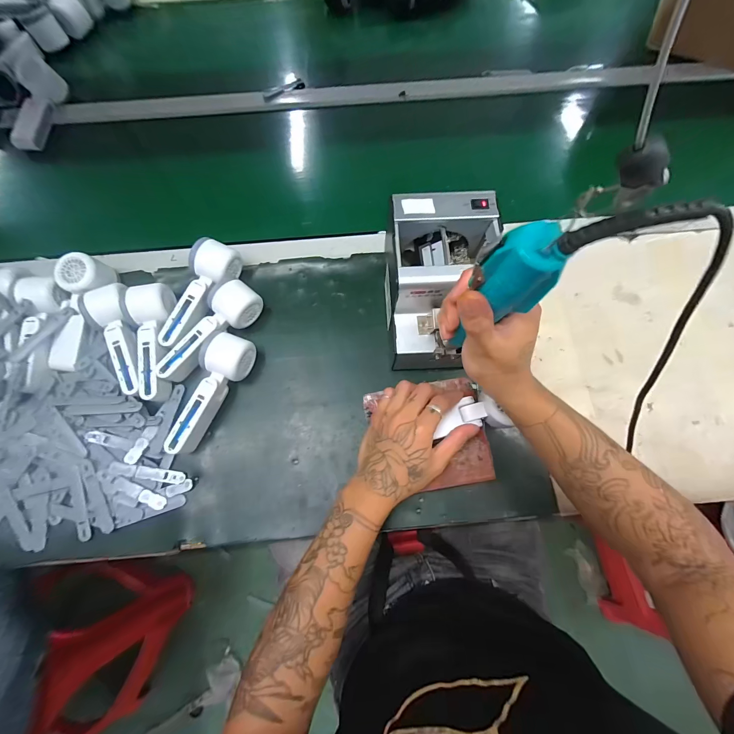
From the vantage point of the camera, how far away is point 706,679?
0.237 m

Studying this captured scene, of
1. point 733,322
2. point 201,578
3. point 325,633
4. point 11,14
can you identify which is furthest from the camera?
point 201,578

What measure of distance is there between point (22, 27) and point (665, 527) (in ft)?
4.310

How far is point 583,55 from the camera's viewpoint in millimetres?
840

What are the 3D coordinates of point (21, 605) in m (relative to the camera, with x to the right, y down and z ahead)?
(-0.447, 0.308, 0.417)

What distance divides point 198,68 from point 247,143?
60.6 cm

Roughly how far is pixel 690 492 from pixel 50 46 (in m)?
1.399

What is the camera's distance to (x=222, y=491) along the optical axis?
0.425m

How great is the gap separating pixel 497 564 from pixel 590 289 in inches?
18.36

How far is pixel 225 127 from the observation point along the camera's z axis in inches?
52.41

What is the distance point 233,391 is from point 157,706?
46.26 inches

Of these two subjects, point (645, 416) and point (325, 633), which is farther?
point (645, 416)

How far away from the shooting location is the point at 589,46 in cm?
82.1

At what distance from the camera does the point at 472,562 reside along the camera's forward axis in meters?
0.549

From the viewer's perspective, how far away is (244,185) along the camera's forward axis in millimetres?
1511

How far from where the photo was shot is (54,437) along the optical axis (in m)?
0.424

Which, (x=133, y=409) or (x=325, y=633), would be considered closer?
(x=325, y=633)

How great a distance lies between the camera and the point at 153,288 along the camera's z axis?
45.0cm

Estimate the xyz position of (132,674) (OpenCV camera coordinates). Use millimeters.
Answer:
(-627, 824, 863)

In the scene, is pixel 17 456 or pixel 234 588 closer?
pixel 17 456

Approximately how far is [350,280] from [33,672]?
67.6 cm

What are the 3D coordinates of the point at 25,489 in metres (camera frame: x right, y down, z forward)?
(-0.435, 0.156, 0.410)

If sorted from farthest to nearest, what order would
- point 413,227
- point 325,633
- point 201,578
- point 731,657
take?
point 201,578, point 413,227, point 325,633, point 731,657
